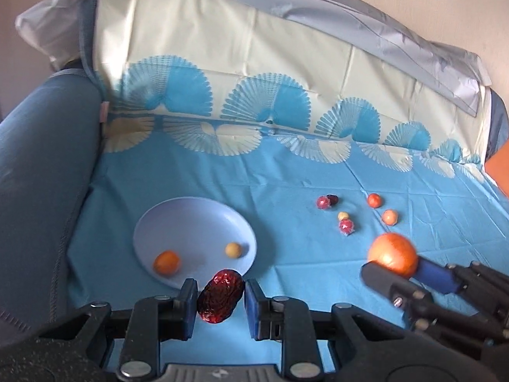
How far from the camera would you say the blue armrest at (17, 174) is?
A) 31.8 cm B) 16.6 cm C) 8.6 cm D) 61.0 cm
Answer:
A
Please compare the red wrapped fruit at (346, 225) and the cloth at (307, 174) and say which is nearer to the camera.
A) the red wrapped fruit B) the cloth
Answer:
A
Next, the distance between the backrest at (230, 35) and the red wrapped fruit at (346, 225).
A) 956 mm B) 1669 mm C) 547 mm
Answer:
C
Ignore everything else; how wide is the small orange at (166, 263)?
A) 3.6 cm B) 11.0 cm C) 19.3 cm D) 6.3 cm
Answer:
A
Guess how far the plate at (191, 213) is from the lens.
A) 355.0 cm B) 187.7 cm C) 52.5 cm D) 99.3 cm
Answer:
C
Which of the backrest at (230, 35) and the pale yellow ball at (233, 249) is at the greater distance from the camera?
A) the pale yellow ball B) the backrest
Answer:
B
